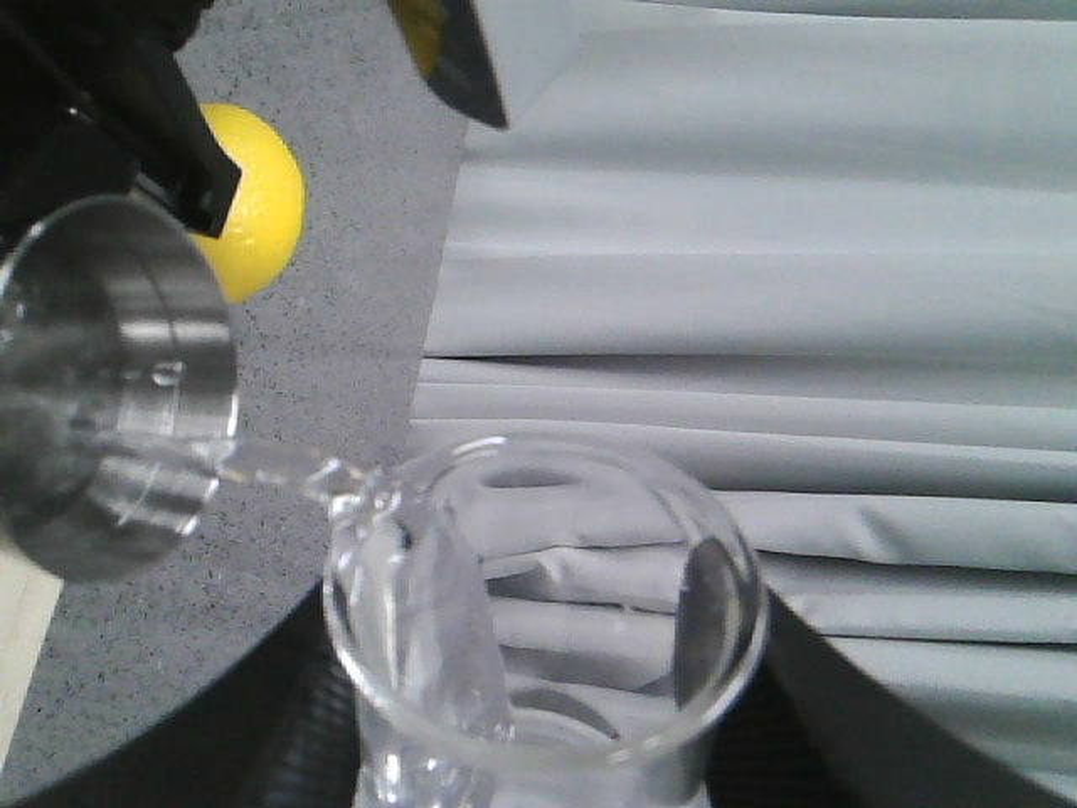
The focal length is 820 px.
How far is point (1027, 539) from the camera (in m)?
0.54
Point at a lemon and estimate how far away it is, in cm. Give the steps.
Location: (253, 251)
Opposite edges: (244, 298), (255, 116)
Span in the image = sqrt((255 - 244)**2 + (298 - 116)**2) = 182 px
Actual span ~ 6.8 cm
Distance = focal length * actual span / span in the image = 820 * 6.8 / 182 = 30.6 cm
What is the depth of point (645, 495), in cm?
11.2
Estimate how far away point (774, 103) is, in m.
0.70
